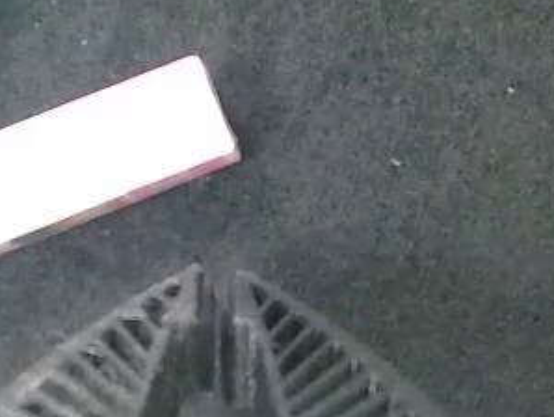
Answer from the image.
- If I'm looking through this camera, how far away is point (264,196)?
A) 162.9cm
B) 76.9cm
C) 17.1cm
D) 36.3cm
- C) 17.1cm
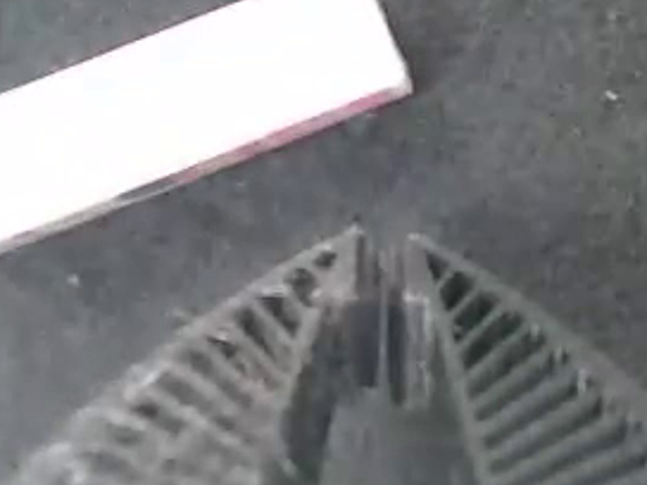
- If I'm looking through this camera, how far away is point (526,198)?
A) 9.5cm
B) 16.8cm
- B) 16.8cm
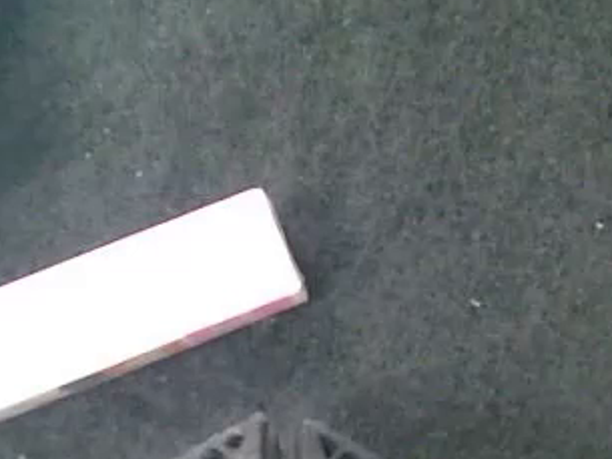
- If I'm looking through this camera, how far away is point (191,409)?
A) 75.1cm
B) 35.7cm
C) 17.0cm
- C) 17.0cm
